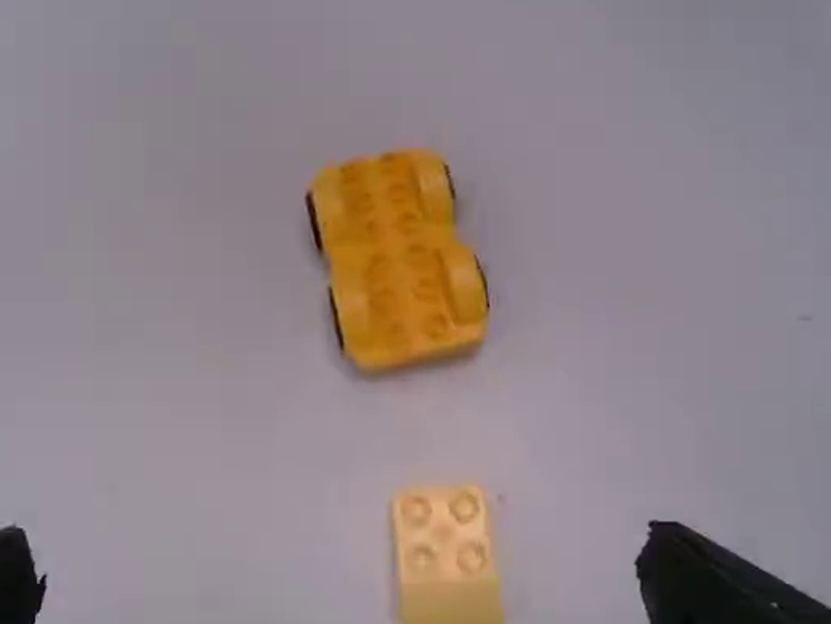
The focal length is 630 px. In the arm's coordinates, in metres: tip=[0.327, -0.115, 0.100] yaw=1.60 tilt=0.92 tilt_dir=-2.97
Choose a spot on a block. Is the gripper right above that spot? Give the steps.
Block: pixel (449, 562)
Where the gripper would land: (411, 600)
Error right in the image: about 0.013 m
Error up in the image: about 0.012 m
Image right, in the arm's axes = (cos(yaw), sin(yaw)) = (cos(1.60), sin(1.60)) = (-0.029, 1.000)
Image up, in the arm's axes = (-sin(yaw), cos(yaw)) = (-1.000, -0.029)
Move = error right * image right + error up * image up = 0.013 * (-0.029, 1.000) + 0.012 * (-1.000, -0.029) = (-0.012, 0.013) m
Target = tip + move = (0.327, -0.115) + (-0.012, 0.013) = (0.315, -0.102) m
Distance to move = sqrt((-0.012)^2 + 0.013^2) = 0.018 m
Lined up (within 0.02 m)? 0.018 < 0.02, so yes
